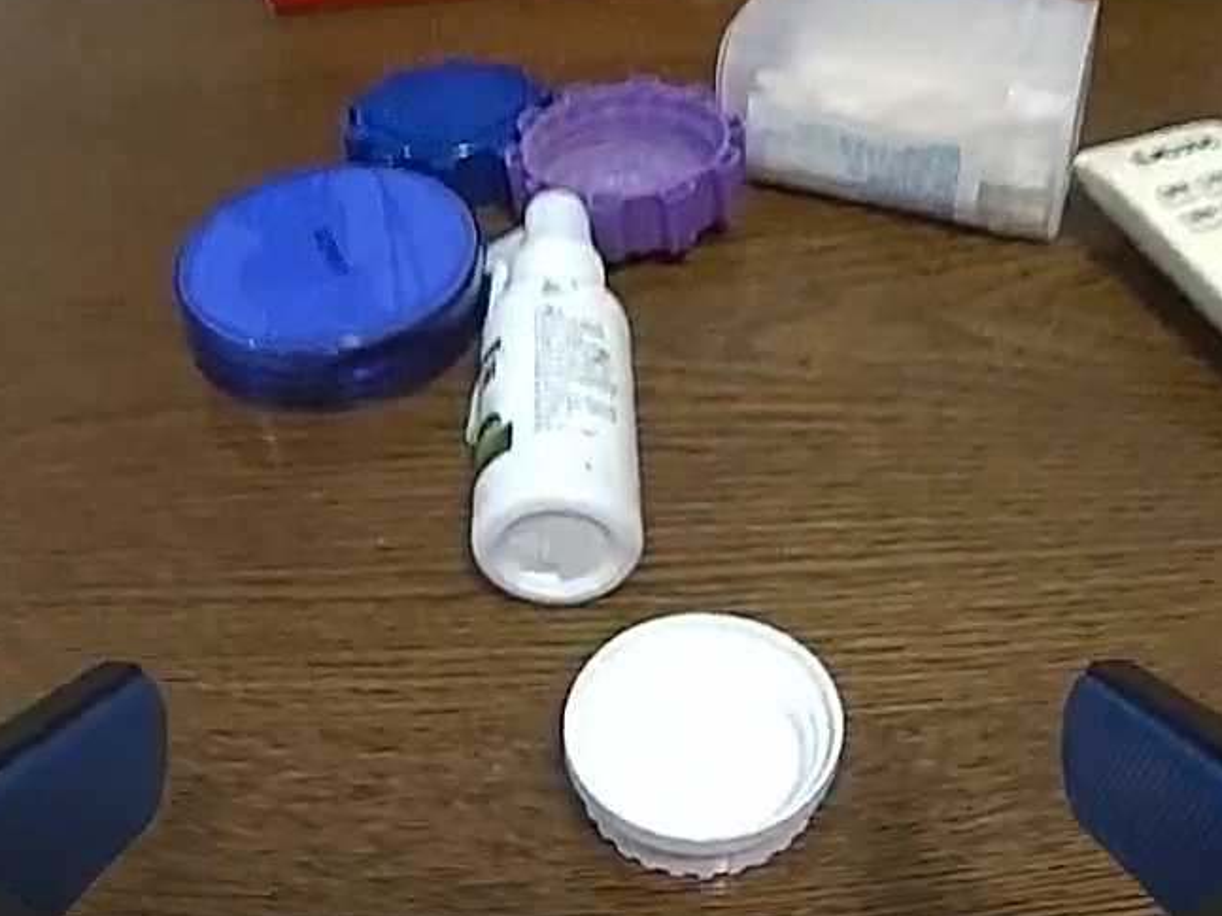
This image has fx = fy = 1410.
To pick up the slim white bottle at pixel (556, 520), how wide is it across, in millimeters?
28 mm
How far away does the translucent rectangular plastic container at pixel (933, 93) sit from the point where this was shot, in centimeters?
30.6 cm
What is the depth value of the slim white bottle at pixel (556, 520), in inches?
8.9 in
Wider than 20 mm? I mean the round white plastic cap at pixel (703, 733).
yes
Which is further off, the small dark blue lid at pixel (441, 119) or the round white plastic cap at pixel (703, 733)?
the small dark blue lid
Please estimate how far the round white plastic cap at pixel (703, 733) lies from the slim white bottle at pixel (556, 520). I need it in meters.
0.044 m
